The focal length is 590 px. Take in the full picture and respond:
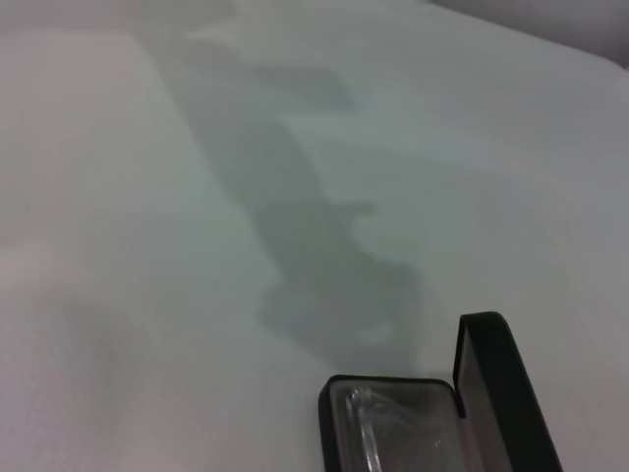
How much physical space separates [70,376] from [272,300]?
10.1 centimetres

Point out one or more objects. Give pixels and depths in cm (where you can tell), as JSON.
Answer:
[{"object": "case", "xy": [496, 393], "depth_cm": 22.0}, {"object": "glasses", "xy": [393, 424]}]

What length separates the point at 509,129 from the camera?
48.5 cm

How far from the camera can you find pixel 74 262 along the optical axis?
0.29 meters

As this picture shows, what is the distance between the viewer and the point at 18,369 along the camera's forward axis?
0.25 m

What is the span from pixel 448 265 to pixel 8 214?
0.24 metres

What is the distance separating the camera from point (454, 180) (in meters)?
0.42

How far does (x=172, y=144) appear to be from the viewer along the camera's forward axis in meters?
0.36

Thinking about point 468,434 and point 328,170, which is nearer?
point 468,434

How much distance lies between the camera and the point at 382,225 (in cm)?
36.7

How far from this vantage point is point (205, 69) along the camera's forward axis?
416 mm

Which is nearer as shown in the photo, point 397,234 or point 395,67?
point 397,234

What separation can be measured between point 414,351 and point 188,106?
21.0 centimetres

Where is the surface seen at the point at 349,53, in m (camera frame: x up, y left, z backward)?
(0.150, -0.023, -0.488)

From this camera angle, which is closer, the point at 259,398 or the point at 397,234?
the point at 259,398

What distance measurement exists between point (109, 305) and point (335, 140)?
0.647 ft

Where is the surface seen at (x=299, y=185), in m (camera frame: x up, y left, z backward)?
(0.033, 0.014, -0.370)

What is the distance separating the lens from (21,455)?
226 mm
